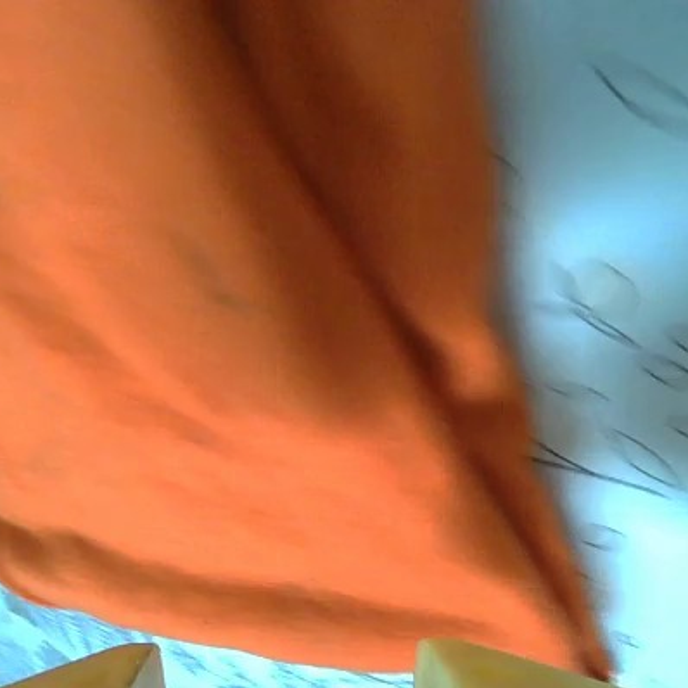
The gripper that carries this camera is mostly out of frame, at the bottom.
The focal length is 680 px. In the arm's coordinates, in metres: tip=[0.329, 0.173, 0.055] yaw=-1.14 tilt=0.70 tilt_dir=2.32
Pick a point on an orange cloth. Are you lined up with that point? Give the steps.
Orange cloth: pixel (144, 267)
Spot straight below the gripper: (405, 537)
Gap right in the picture ≈ -0.046 m
Gap up in the picture ≈ 0.040 m
Picture right, in the arm's axes = (cos(yaw), sin(yaw)) = (cos(-1.14), sin(-1.14)) = (0.418, -0.909)
Picture up, in the arm's axes = (-sin(yaw), cos(yaw)) = (0.909, 0.418)
Move = gap right · picture right + gap up · picture up = -0.046 · (0.418, -0.909) + 0.040 · (0.909, 0.418) = (0.017, 0.059) m
New position = tip + move = (0.329, 0.173) + (0.017, 0.059) = (0.346, 0.232) m
Distance to move = √(0.017² + 0.059²) = 0.061 m
Lined up (within 0.02 m)? 0.061 ≥ 0.02, so no
